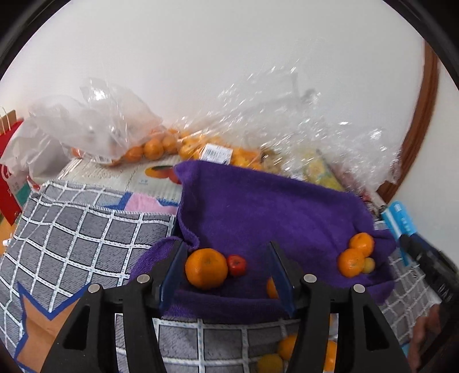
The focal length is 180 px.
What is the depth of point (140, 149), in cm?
29.1
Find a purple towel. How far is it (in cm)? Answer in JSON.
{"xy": [231, 210], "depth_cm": 25.1}
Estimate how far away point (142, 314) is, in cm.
5.2
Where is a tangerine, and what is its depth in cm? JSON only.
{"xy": [206, 267], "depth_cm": 15.1}
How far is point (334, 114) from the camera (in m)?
0.34
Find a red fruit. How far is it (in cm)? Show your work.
Pixel: (236, 263)
Edges: (234, 254), (239, 276)
Apparent size = sqrt((239 - 234)**2 + (276 - 254)**2) = 23 px
Real size ~ 2.3 cm
Distance from the camera = focal length * real size / apparent size = 180 * 2.3 / 23 = 18.0 cm
